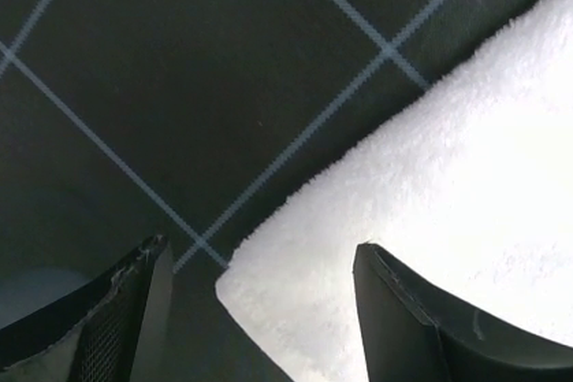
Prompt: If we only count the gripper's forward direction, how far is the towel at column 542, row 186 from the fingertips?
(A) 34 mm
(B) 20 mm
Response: (A) 34 mm

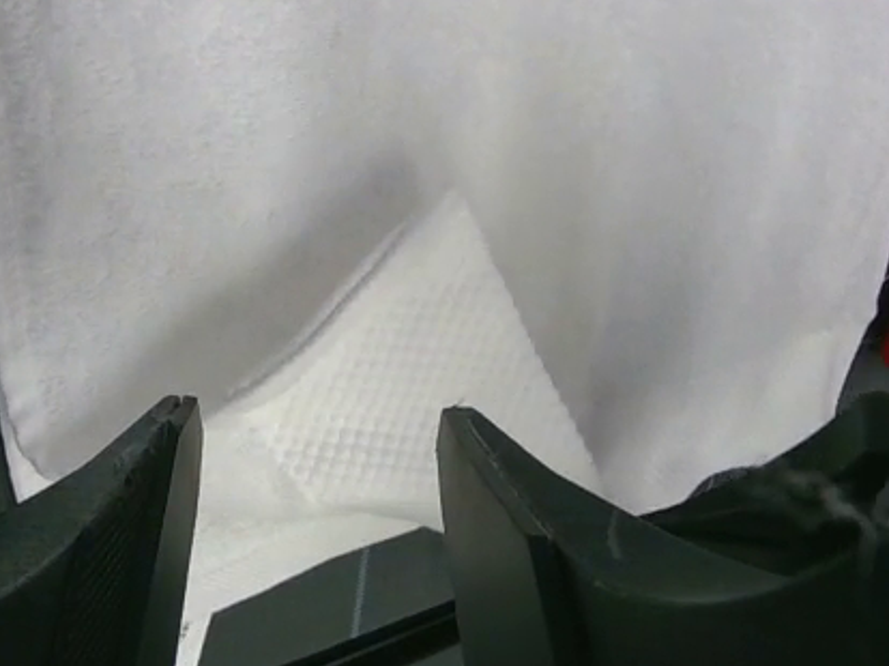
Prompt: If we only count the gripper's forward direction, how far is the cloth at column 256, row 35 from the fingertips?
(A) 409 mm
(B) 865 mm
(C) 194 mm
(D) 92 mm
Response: (D) 92 mm

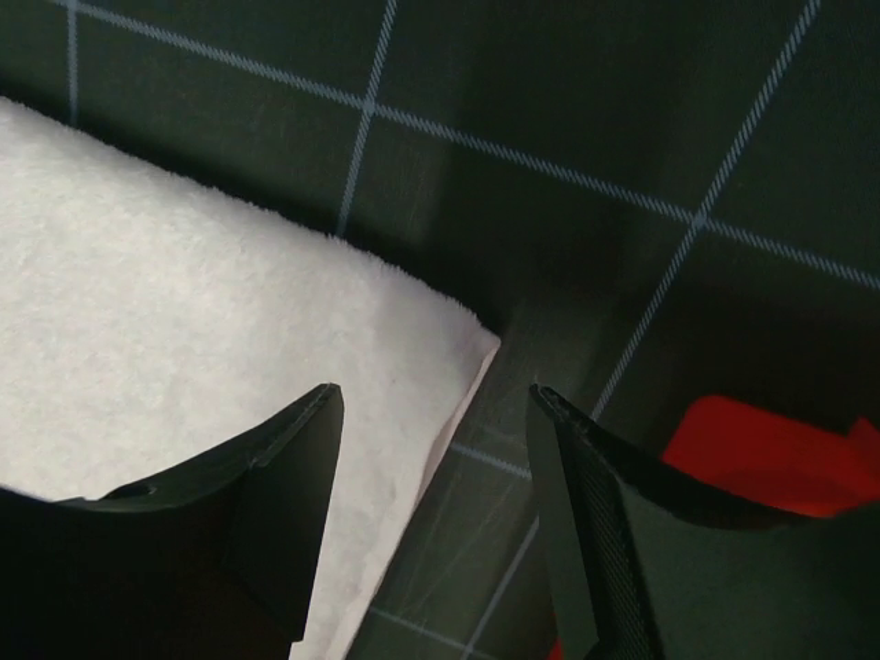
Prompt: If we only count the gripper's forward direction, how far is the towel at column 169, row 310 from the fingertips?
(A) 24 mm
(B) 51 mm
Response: (B) 51 mm

